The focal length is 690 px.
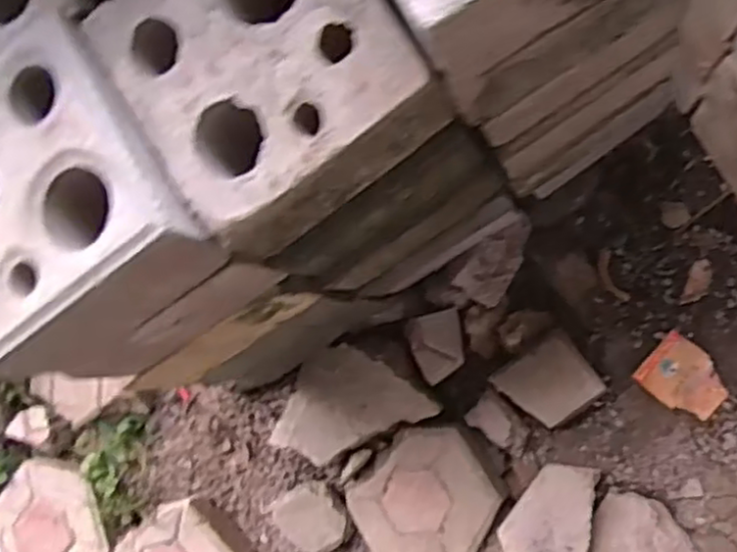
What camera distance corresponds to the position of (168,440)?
1.094 m

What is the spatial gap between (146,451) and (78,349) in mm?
568

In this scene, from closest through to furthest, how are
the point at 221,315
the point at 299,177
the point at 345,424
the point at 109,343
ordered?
the point at 299,177, the point at 109,343, the point at 221,315, the point at 345,424

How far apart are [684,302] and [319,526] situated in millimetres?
595

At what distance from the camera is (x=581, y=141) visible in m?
0.727

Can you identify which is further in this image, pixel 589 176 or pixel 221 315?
pixel 589 176

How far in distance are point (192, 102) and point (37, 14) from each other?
15.0cm

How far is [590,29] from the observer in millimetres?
482

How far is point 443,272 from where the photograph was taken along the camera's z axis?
941mm

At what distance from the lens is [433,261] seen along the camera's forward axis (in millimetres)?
841

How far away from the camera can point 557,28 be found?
461mm

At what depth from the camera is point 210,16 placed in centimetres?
53.6

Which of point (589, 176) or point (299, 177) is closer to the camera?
point (299, 177)

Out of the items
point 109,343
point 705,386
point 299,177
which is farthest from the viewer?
point 705,386

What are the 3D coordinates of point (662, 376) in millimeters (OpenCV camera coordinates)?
(398, 135, 873)

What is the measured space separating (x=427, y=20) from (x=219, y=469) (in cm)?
84.0

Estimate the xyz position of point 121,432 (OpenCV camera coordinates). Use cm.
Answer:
(-37.5, 24.7, 110.5)

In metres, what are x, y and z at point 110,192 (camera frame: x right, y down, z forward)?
(-0.178, -0.056, 0.523)

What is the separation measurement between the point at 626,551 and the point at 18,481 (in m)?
0.924

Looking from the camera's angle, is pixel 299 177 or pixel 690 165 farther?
pixel 690 165

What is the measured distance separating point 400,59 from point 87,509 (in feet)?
2.937

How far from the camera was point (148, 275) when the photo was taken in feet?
1.832

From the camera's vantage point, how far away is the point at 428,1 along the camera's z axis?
1.278 feet
